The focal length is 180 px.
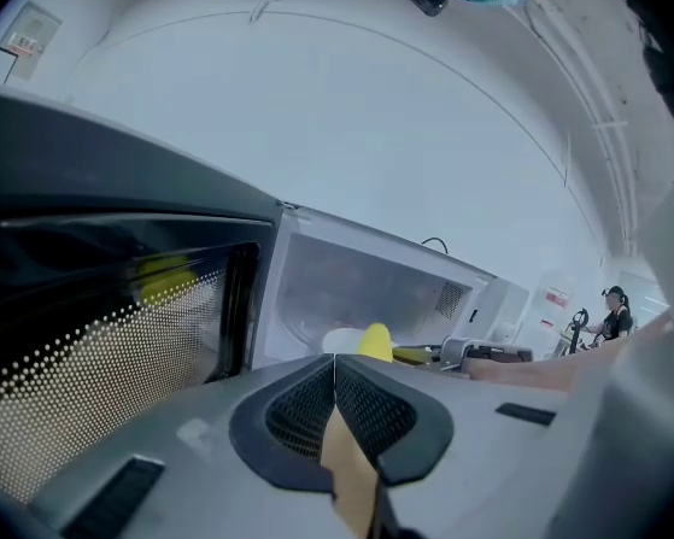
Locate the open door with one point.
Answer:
(86, 343)

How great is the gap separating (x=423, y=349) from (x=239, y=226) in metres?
0.235

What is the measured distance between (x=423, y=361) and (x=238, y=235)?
9.19 inches

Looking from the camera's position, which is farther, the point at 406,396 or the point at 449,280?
the point at 449,280

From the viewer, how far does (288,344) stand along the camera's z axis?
0.261 meters

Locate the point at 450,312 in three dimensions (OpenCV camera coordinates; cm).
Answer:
(18.7, 7.2, 27.2)

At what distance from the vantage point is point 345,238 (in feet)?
0.652

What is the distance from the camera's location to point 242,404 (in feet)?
0.175

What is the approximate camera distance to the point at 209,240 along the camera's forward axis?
7.7 centimetres

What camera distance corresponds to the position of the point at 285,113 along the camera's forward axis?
55.6cm

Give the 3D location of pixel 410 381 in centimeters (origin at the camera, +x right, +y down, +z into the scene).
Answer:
(3.2, 4.9, 7.0)

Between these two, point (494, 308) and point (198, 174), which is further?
point (494, 308)

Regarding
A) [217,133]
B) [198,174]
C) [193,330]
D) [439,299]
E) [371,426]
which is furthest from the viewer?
[217,133]

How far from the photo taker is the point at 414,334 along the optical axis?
0.339 meters

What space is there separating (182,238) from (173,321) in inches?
2.22

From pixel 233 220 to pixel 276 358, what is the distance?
20.2cm

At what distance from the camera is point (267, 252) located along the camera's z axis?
0.162 m

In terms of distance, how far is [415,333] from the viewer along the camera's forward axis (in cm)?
33.7

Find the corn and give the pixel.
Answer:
(376, 340)
